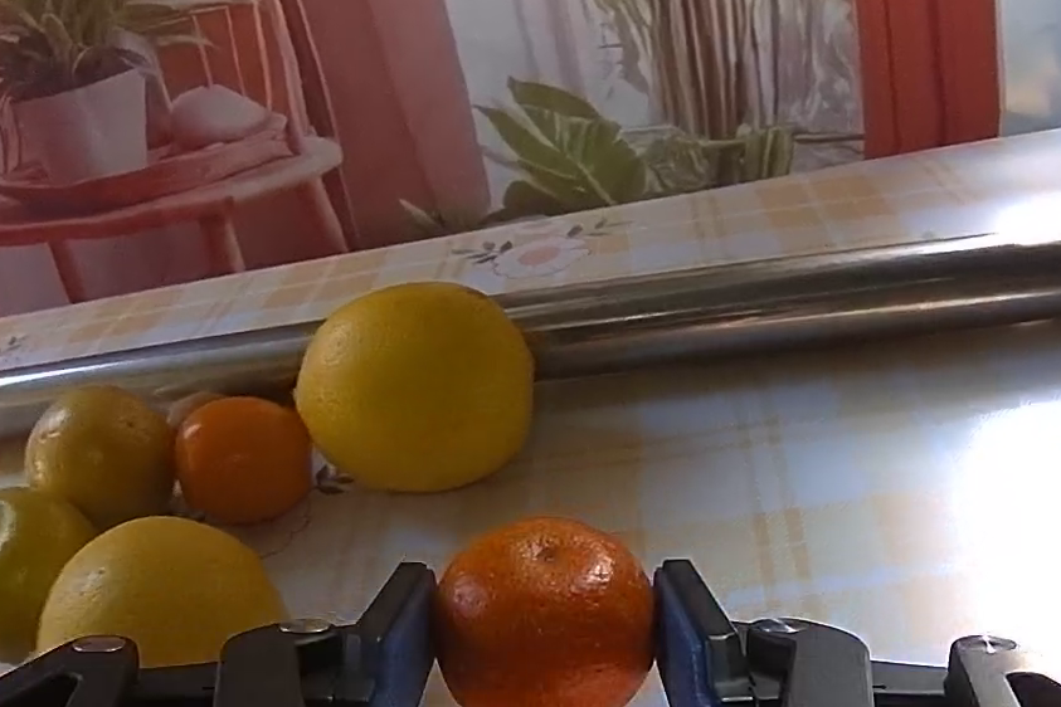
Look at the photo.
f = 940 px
the on-screen vertical direction for getting the green fruit seen at x=10, y=542 to the lemon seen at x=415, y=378 is up
The horizontal direction the green fruit seen at x=10, y=542 must move in the image to reach the lemon is right.
